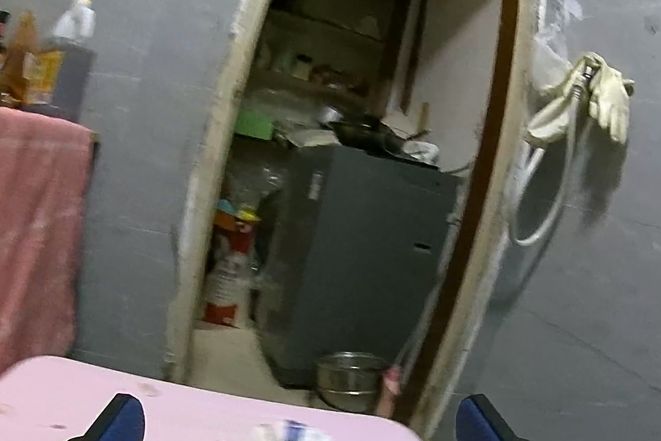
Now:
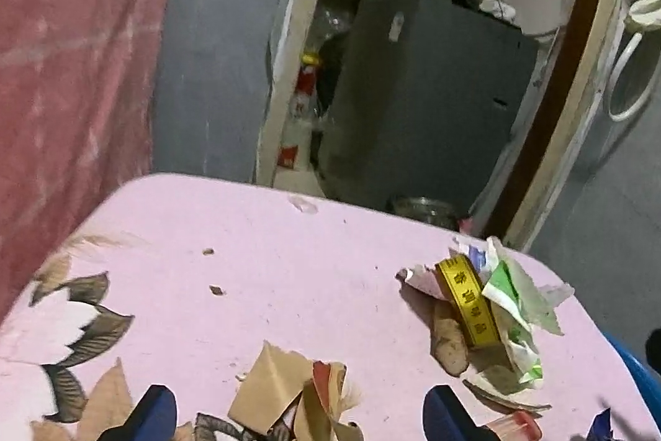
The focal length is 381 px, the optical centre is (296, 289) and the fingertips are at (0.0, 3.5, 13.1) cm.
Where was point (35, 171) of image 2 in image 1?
out of view
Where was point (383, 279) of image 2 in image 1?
out of view
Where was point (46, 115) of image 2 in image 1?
out of view
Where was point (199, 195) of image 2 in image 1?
[66, 378]
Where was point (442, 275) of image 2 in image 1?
out of view
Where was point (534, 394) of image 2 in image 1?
out of view
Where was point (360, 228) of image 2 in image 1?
[190, 409]
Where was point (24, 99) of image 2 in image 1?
out of view
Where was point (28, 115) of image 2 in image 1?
out of view
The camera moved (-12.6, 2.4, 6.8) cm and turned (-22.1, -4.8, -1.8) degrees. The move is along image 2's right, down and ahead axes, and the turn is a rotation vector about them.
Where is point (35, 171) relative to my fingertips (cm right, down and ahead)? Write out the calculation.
In image 1: out of view, so can't triangulate
Depth by eye ≈ 20.4 cm
Right of the camera ≈ -17.6 cm
Down from the camera ≈ -8.0 cm
From the fingertips = (right, down, depth) − fingertips = (-17.6, -8.0, 20.4) − (0.0, 3.5, 13.1) = (-17.6, -11.5, 7.3) cm
Between the fingers? no
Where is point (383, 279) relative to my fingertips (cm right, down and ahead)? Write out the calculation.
In image 1: out of view, so can't triangulate
Depth by eye ≈ 25.8 cm
Right of the camera = (x − centre x) × depth / focal length = (383 − 296) × 25.8 / 381 = 5.9 cm
Down from the camera = (y − centre y) × depth / focal length = (279 − 289) × 25.8 / 381 = -0.7 cm
From the fingertips = (right, down, depth) − fingertips = (5.9, -0.7, 25.8) − (0.0, 3.5, 13.1) = (5.9, -4.2, 12.7) cm
Between the fingers? no
